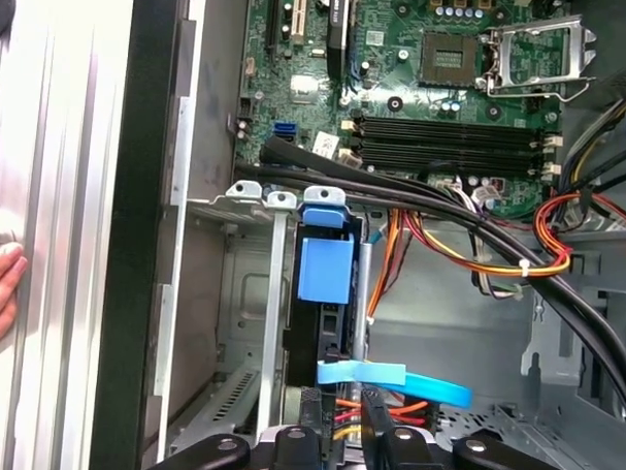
Q1. Along the viewing direction, how far away is the disk at 324,301? A rough figure will do.
A1. 170mm

Q2. Along the viewing direction, how far away is the surface at 177,21? A rough figure will do.
A2. 164mm

Q3. Along the viewing direction, how far away is the surface at 372,95? A rough figure will do.
A3. 315mm

Q4. Along the viewing direction, how far away is the surface at 504,30? A rough figure will do.
A4. 307mm

Q5. Along the viewing direction, how far away is the surface at 537,284? A rough figure will do.
A5. 229mm

Q6. Along the viewing direction, how far away is the surface at 191,72? A rough figure will do.
A6. 168mm

